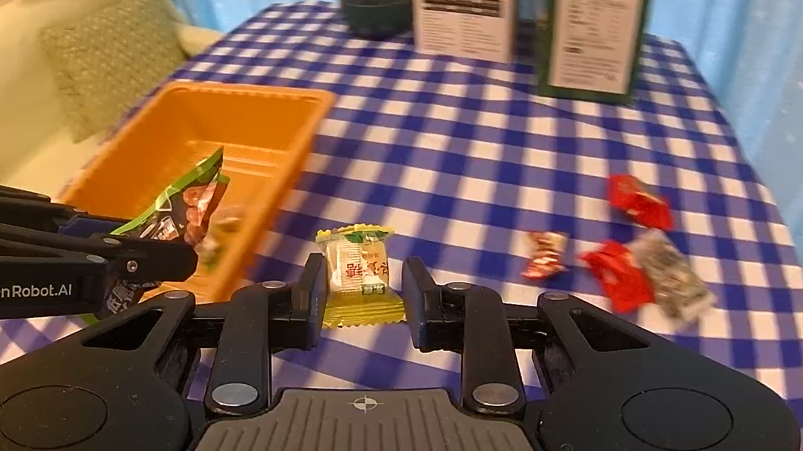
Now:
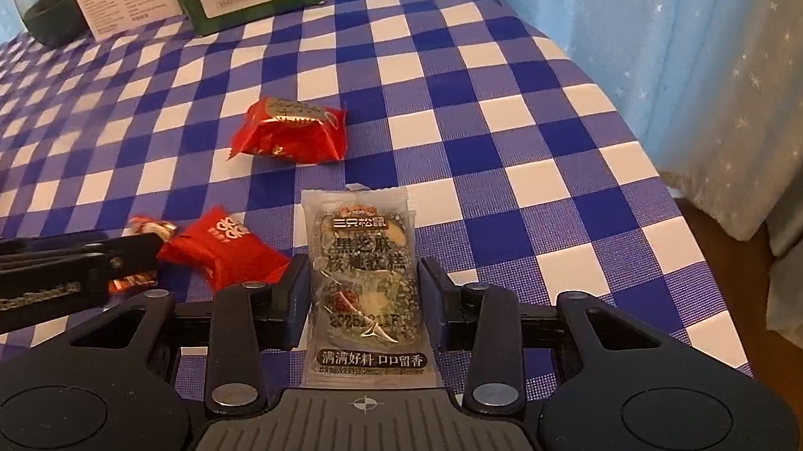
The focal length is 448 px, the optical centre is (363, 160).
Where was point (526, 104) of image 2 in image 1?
[754, 228]
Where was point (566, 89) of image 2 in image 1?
[772, 225]
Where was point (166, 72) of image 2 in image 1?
[518, 116]
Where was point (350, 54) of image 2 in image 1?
[658, 158]
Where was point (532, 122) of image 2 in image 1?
[756, 239]
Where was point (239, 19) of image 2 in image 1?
[570, 94]
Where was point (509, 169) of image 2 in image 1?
[741, 263]
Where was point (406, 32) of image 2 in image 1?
[689, 154]
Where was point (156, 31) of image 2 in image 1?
[489, 70]
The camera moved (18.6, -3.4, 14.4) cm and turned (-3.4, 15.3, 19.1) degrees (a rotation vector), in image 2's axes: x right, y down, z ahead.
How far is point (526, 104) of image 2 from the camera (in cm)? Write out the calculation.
Same point in image 1: (754, 228)
Lens distortion: too large to triangulate
Estimated depth ~ 25.5 cm
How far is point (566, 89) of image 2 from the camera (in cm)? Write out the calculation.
Same point in image 1: (772, 225)
Lens distortion: too large to triangulate
Estimated depth ~ 25.9 cm
